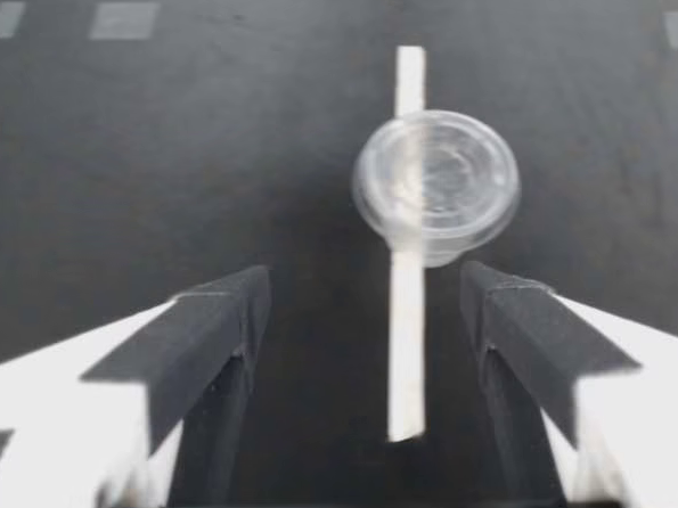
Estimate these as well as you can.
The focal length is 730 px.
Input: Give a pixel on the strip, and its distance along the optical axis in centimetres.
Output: column 408, row 343, 21.6 cm
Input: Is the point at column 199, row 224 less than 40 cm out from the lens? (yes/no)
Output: Yes
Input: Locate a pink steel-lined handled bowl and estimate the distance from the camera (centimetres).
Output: Can't see any pink steel-lined handled bowl
